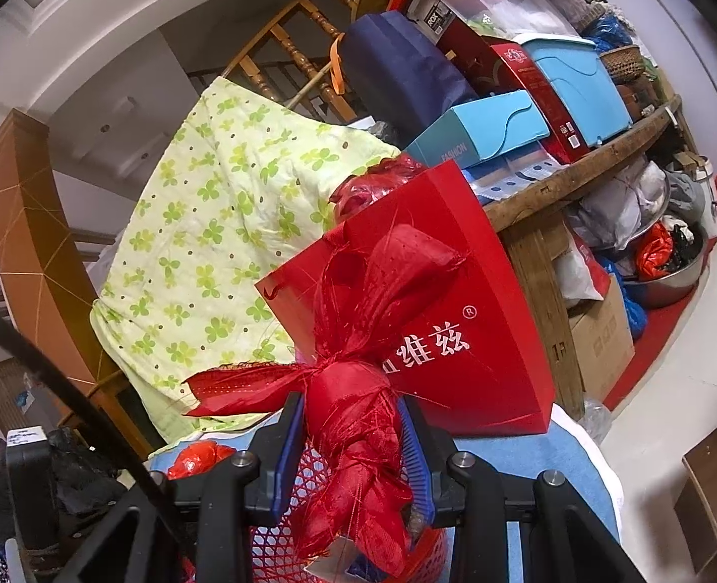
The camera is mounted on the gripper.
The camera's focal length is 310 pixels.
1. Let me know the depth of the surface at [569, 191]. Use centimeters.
48.5 centimetres
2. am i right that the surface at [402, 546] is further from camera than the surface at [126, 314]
No
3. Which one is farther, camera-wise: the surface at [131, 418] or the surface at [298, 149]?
The surface at [131, 418]
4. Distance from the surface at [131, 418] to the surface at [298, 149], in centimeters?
125.8 centimetres
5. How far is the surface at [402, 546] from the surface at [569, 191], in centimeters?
64.0 centimetres
